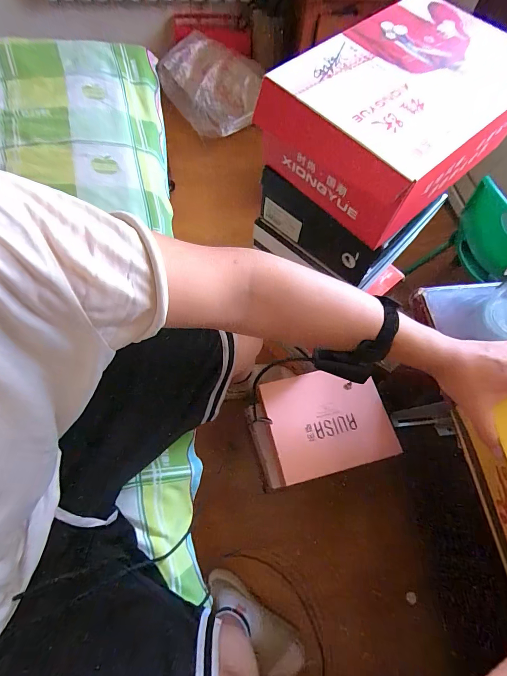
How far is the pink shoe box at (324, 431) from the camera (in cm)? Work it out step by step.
Edge pixels: (253, 441), (382, 405)
Actual span ≈ 35.1 cm
Apparent span = √((382 - 253)² + (441 - 405)²) = 134 px
Focal length ≈ 330 px
Distance from the camera = focal length · actual span / apparent span = 330 · 35.1 / 134 = 86.4 cm
